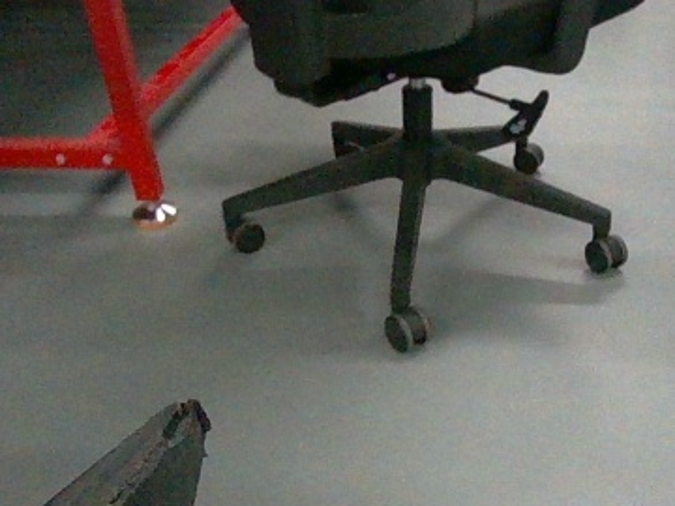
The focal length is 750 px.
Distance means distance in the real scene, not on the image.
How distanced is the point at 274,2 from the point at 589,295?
0.609 meters

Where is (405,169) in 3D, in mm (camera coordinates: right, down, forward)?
(108, -130, 1171)

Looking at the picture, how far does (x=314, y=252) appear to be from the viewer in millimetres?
1271

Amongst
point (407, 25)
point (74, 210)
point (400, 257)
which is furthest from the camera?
point (74, 210)

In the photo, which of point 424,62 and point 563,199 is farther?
point 563,199

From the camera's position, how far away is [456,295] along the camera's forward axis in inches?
44.44

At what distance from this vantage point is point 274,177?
153.3cm

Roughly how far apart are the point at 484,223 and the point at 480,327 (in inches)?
12.00

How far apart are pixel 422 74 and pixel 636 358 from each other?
0.471 meters

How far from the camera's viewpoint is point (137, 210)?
1.393 metres

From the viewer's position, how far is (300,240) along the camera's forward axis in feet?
4.285

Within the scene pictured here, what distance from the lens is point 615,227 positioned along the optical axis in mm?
1267

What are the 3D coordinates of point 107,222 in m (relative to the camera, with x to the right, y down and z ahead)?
(-0.408, -0.055, 1.415)

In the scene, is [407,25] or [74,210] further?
[74,210]

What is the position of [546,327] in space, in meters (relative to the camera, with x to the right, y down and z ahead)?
(0.298, 0.106, 1.046)

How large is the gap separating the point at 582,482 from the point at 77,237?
95.6cm

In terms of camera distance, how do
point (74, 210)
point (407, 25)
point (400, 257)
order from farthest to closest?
1. point (74, 210)
2. point (400, 257)
3. point (407, 25)

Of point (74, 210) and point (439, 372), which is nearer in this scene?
point (439, 372)

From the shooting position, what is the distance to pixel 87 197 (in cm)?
150.7

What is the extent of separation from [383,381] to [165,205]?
2.013 feet

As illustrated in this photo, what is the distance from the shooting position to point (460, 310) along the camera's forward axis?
3.605 feet

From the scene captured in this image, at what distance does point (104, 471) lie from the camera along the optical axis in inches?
3.54

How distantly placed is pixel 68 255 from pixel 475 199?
0.714 m
